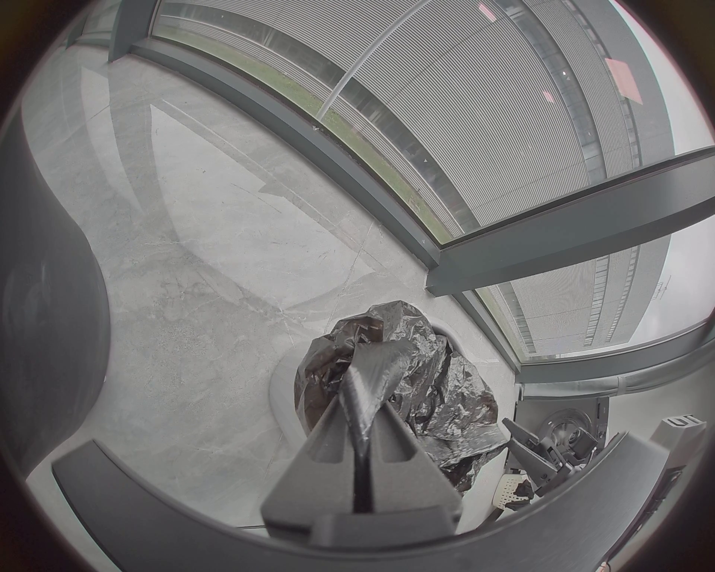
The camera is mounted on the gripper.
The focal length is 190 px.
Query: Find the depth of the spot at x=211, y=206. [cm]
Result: 27
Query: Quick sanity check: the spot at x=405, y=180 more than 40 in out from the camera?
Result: nope
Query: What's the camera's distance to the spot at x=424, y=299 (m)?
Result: 0.59
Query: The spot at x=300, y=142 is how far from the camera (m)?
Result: 0.38
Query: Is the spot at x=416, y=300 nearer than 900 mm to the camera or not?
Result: yep
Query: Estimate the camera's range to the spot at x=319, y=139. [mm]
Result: 388
